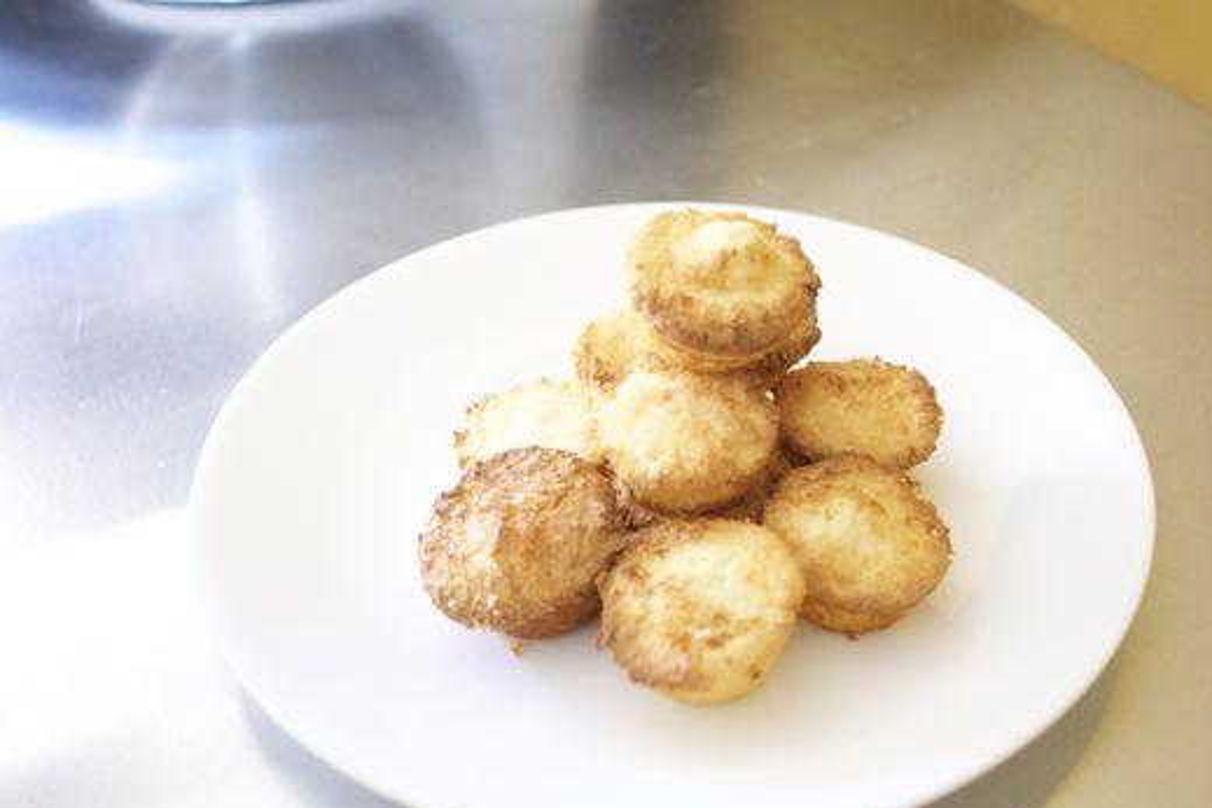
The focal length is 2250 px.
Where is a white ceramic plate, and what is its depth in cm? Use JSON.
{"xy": [563, 701], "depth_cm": 51.0}
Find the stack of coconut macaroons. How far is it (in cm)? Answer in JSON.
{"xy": [697, 477], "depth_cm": 52.9}
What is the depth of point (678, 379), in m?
0.54
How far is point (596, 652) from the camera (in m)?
0.52
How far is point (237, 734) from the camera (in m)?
0.54
